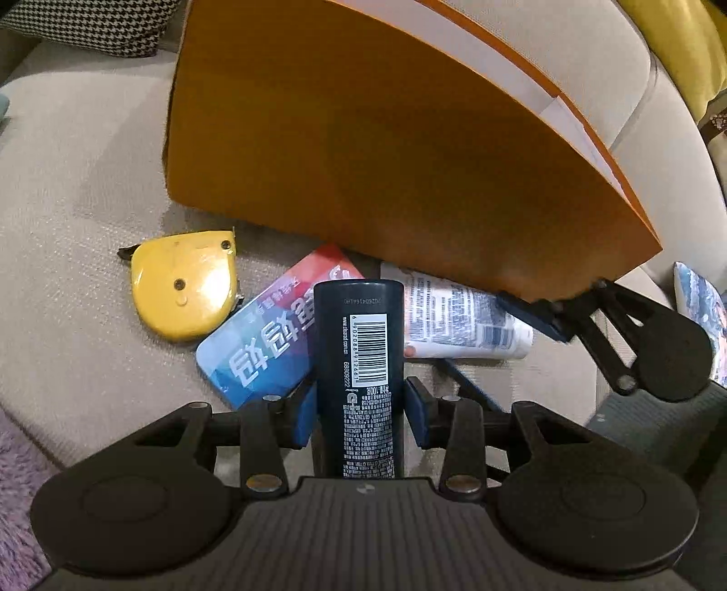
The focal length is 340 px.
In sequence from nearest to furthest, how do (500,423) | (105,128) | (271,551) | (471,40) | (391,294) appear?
(271,551)
(500,423)
(391,294)
(105,128)
(471,40)

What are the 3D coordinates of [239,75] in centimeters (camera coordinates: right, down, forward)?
(-3.8, -7.2, 8.5)

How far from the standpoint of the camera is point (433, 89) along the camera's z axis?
94mm

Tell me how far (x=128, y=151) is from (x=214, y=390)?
15.3 cm

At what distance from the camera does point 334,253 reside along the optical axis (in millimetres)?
179

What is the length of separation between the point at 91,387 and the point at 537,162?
22.7cm

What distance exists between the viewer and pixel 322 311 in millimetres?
130

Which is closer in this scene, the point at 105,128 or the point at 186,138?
the point at 186,138

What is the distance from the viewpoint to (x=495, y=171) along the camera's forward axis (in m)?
0.13

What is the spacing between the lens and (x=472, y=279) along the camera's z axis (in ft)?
0.67

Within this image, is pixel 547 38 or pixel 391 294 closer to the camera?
pixel 391 294

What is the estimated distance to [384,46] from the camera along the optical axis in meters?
0.08

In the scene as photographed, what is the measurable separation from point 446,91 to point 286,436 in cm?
12.0

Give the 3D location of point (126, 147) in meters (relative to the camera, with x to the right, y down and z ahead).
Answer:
(-0.144, -0.097, 0.159)

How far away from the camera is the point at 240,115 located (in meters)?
0.10

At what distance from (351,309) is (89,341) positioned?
13.4 cm

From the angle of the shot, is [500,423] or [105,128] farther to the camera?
[105,128]

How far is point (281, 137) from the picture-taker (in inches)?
4.43

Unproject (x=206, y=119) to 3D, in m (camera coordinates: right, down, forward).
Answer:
(-0.054, -0.065, 0.100)

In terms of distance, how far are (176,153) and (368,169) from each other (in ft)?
0.26

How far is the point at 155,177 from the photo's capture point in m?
0.16

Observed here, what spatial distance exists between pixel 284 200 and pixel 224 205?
0.095ft

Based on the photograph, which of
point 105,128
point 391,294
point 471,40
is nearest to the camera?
point 391,294
